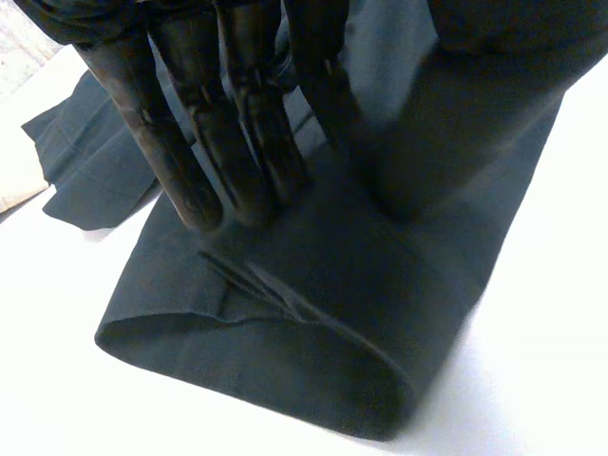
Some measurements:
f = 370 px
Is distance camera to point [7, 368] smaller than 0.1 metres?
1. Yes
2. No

2. No

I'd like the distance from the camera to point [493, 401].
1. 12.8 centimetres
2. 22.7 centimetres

1. 12.8 centimetres

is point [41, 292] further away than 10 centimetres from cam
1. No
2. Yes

2. Yes

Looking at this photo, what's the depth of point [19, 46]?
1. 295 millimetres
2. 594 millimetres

2. 594 millimetres

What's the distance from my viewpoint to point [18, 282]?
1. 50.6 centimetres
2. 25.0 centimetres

2. 25.0 centimetres

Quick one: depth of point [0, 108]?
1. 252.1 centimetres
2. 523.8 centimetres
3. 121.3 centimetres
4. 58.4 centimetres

4. 58.4 centimetres

